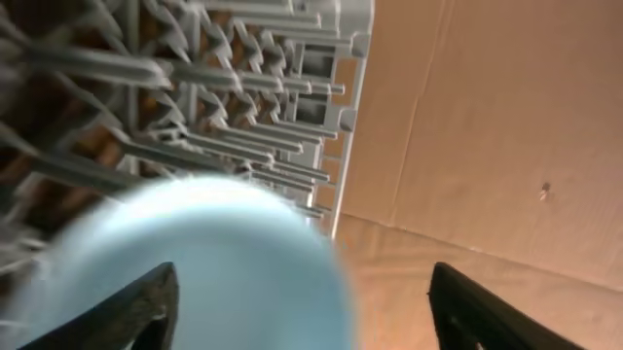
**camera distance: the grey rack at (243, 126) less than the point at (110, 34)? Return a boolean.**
False

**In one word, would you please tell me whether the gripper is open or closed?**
Open

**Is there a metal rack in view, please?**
Yes, there is a metal rack in view.

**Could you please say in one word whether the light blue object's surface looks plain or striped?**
Plain

